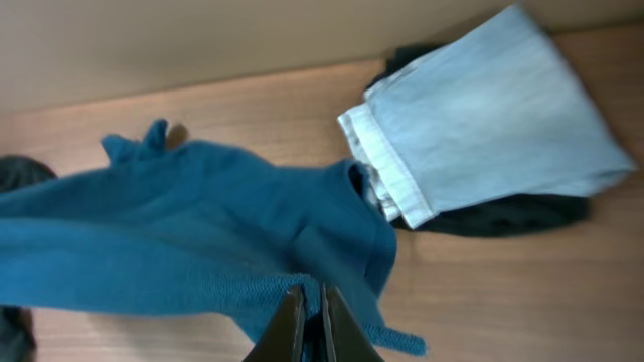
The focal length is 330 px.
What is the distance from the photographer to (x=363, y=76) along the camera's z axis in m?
0.55

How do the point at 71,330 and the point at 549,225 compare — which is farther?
the point at 71,330

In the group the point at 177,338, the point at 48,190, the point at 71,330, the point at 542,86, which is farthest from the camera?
the point at 71,330

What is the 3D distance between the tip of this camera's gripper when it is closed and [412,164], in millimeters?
345

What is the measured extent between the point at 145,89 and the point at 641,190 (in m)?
0.81

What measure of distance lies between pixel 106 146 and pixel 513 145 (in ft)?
2.16

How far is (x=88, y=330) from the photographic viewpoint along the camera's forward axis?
530 mm

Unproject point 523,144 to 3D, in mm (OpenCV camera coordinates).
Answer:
(254, -44, 402)

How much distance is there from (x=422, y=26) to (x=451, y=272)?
0.35 metres

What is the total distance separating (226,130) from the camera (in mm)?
579

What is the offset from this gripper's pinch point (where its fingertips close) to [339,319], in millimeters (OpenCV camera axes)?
(5, -5, -25)

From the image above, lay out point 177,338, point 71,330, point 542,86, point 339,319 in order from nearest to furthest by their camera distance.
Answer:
point 339,319 → point 542,86 → point 177,338 → point 71,330

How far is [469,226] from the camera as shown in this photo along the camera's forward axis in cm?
42.9

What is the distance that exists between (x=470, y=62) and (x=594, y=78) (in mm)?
191

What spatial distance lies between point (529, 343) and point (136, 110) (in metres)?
0.75

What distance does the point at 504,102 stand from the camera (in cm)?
42.2

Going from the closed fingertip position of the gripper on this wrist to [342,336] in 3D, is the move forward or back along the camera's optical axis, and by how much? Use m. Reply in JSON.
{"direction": "back", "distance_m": 0.032}

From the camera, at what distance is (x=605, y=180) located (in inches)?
14.64

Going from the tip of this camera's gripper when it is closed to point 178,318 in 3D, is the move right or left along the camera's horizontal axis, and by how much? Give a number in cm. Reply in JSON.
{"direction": "left", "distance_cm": 21.7}

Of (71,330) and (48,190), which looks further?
(71,330)

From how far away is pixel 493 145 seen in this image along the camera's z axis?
41.0 cm

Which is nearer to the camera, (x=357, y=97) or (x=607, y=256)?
(x=607, y=256)

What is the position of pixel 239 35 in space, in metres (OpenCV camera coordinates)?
(-0.120, -0.220, 0.494)

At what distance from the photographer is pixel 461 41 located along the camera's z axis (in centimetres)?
42.8

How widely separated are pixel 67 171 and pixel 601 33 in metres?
0.94

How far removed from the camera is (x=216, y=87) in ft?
2.00

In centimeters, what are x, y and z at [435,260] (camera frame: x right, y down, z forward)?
(15.8, 11.0, 44.3)
